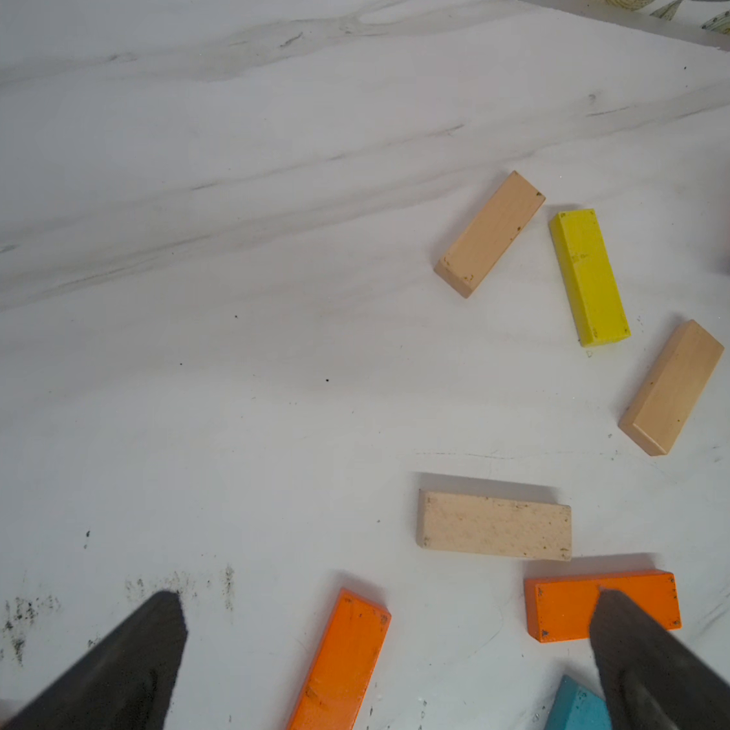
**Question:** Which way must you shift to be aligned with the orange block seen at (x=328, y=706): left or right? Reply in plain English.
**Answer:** I'm going with left.

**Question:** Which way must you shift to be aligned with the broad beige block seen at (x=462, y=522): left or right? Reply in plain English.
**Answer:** I'm going with right.

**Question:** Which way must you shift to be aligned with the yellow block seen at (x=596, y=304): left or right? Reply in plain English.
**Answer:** I'm going with right.

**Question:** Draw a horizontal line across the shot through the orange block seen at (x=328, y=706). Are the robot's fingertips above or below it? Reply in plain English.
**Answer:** The robot's fingertips appear above the orange block seen at (x=328, y=706) in the shot.

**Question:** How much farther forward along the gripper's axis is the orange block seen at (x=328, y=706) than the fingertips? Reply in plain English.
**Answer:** That'd be 58 millimeters.

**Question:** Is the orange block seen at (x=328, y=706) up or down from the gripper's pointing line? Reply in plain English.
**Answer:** It's down in the gripper's frame.

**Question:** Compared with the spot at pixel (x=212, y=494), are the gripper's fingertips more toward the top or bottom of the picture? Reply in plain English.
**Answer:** The gripper's fingertips are nearer the bottom of the picture than the spot at pixel (x=212, y=494).

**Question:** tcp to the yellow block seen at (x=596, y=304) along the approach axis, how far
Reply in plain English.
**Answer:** 212 millimeters more.

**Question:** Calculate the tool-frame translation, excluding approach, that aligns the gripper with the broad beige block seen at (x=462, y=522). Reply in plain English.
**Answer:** You'd move 40 millimeters right and 91 millimeters down.

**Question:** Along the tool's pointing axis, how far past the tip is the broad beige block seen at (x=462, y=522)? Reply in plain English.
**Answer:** The broad beige block seen at (x=462, y=522): 118 millimeters.

